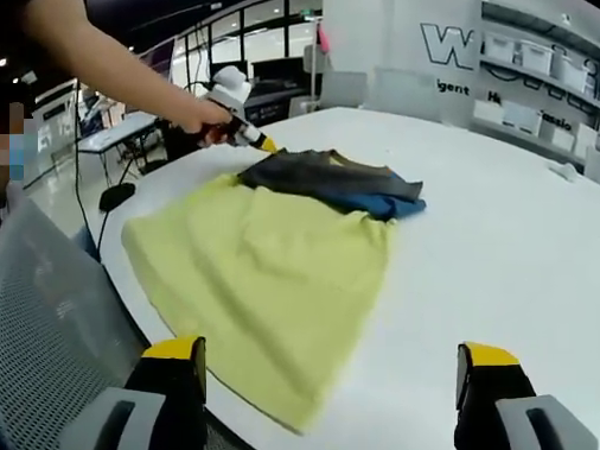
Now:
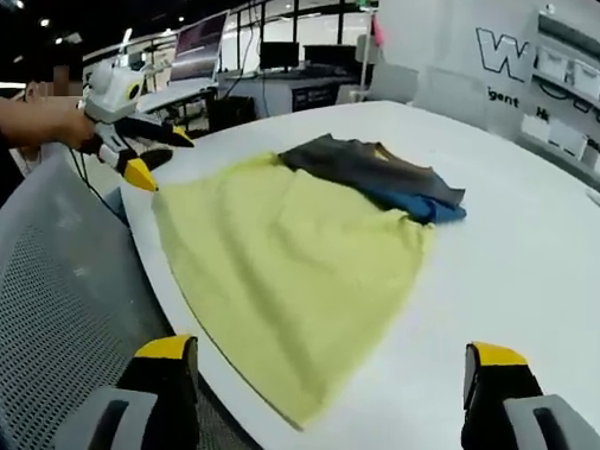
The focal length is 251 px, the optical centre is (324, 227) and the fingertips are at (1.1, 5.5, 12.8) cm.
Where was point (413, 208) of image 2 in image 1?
[373, 207]
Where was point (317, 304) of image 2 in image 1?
[293, 312]
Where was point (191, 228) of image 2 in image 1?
[162, 256]
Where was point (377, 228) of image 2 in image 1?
[341, 232]
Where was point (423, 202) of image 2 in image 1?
[383, 200]
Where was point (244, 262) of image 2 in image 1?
[217, 282]
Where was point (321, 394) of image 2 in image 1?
[314, 397]
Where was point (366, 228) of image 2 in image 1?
[330, 233]
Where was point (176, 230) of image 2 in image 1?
[147, 260]
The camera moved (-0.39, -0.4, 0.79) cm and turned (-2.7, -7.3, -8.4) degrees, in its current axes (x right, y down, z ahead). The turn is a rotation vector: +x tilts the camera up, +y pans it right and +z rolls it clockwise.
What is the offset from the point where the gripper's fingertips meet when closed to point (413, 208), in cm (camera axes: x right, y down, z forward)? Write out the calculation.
In image 1: (373, 207)
Lens distortion: small
Corrected for the turn = (373, 207) rotated by (2.7, 7.3, 8.4) degrees = (411, 204)
Shift in y = 204 - 208 = -4 px, too small to triangulate
Depth by eye ≈ 29.4 cm
Right of the camera ≈ 10.9 cm
Down from the camera ≈ -2.4 cm
Offset = (right, down, depth) - fingertips = (10.9, -2.4, 29.4) - (1.1, 5.5, 12.8) = (9.8, -7.9, 16.6) cm
Between the fingers? no
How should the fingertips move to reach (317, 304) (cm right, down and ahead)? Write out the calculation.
In image 1: (293, 312)
Lens distortion: small
Corrected for the turn = (293, 312) rotated by (2.7, 7.3, 8.4) degrees = (314, 295)
Shift in y = 295 - 304 = -9 px, too small to triangulate
Depth by eye ≈ 20.5 cm
Right of the camera ≈ -0.6 cm
Down from the camera ≈ 6.5 cm
Offset = (right, down, depth) - fingertips = (-0.6, 6.5, 20.5) - (1.1, 5.5, 12.8) = (-1.7, 1.0, 7.7) cm
Between the fingers? no
